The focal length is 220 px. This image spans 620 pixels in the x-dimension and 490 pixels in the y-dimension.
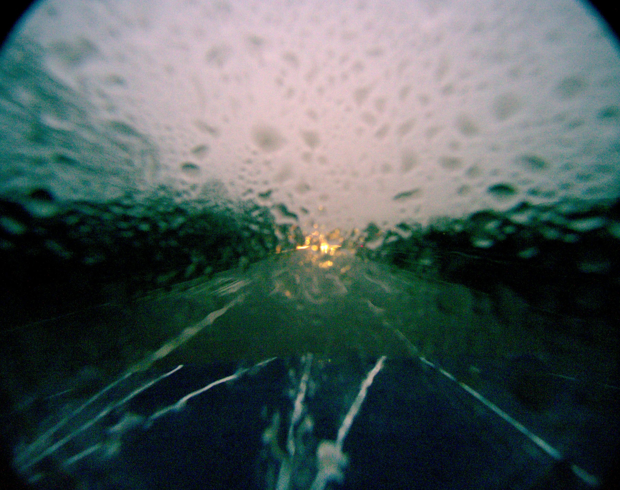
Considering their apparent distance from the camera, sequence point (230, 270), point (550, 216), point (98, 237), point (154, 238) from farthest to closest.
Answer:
point (154, 238)
point (550, 216)
point (230, 270)
point (98, 237)

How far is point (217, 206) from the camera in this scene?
199 ft

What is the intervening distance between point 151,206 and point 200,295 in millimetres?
38382

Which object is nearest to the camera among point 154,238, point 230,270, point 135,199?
point 230,270

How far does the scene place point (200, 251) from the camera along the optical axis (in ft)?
69.4

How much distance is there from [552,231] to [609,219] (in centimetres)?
335

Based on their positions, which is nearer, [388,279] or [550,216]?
[388,279]

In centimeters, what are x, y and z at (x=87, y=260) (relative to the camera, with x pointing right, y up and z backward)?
(-1332, -76, -1299)

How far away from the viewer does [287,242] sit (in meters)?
79.1

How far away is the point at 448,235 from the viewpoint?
35.0 m

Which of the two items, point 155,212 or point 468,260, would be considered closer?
point 468,260

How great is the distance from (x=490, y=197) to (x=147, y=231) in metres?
51.0

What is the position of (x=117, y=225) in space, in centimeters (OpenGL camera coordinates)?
(-841, 94, -945)

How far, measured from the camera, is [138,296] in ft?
27.6

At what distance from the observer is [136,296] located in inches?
333

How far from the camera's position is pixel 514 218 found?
28149 millimetres

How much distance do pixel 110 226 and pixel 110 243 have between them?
765 mm

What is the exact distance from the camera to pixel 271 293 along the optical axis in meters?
7.86

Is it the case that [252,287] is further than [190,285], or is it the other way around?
[190,285]

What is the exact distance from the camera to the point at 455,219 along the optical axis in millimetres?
35422

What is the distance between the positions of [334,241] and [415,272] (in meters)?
10.3

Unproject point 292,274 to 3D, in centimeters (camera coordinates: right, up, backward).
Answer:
(-109, -163, -1294)

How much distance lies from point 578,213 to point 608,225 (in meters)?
4.76
